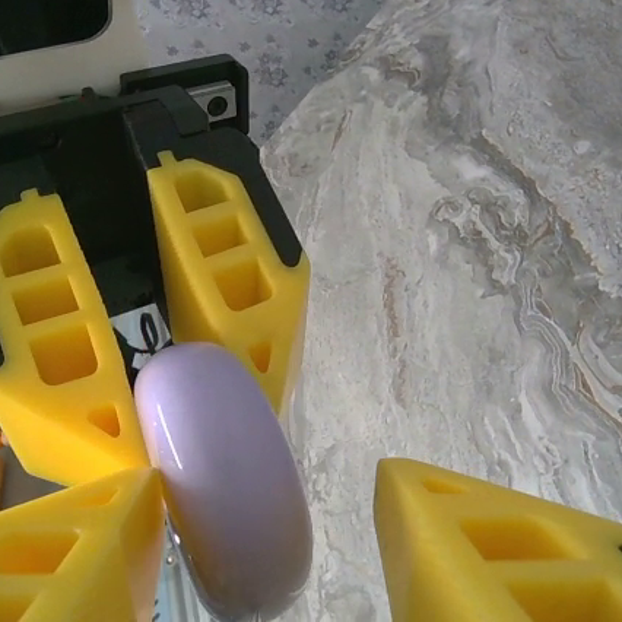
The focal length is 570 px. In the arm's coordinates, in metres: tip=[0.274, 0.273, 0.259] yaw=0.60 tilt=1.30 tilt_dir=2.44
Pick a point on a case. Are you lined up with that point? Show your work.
Case: at (225, 478)
Where the gripper would land if it went straight down: (268, 488)
Error right in the picture ≈ 0.003 m
Error up in the picture ≈ -0.003 m
Picture right, in the arm's axes = (cos(yaw), sin(yaw)) = (cos(0.60), sin(0.60)) = (0.825, 0.565)
Picture up, in the arm's axes = (-sin(yaw), cos(yaw)) = (-0.565, 0.825)
Move = error right · picture right + error up · picture up = 0.003 · (0.825, 0.565) + (-0.003) · (-0.565, 0.825) = (0.004, -0.001) m
Goal = tip + move = (0.274, 0.273) + (0.004, -0.001) = (0.278, 0.272) m
Distance to move = √(0.004² + (-0.001)²) = 0.004 m
Lined up (within 0.02 m)? 0.004 < 0.02, so yes
